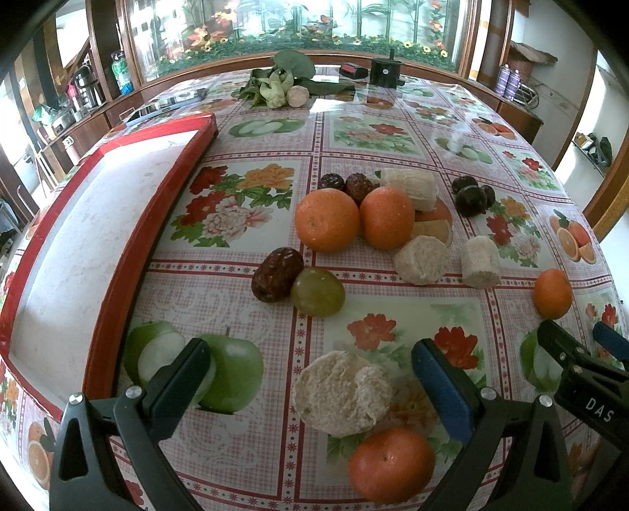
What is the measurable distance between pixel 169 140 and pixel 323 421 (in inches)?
12.33

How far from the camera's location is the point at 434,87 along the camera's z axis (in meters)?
0.375

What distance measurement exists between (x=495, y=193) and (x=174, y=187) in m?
0.290

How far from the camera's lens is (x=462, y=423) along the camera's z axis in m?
0.057

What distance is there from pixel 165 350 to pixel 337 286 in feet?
0.319

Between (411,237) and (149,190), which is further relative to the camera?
(149,190)

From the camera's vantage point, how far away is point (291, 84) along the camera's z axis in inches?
10.08

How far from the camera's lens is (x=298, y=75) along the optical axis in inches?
11.91

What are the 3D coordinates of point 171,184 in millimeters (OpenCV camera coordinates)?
(-102, -63, 147)

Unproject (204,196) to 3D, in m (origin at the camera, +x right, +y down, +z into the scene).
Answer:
(-0.083, -0.059, 0.171)

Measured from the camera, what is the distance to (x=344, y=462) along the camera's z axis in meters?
0.082

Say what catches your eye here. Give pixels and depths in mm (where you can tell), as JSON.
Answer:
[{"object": "wrinkled dark red date", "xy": [276, 280], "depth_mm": 113}, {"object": "green grape-like fruit", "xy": [317, 292], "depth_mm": 109}, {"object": "flowered plastic tablecloth", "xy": [252, 444], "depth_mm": 86}, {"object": "small orange tangerine", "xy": [391, 464], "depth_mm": 62}, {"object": "white floor", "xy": [94, 220]}]

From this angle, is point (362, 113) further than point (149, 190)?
Yes

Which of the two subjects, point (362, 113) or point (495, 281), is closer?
point (495, 281)

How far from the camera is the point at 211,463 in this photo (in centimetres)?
7.9

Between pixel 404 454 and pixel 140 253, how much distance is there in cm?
16.9

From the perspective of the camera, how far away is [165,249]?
0.472ft

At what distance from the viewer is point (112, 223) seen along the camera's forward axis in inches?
6.21
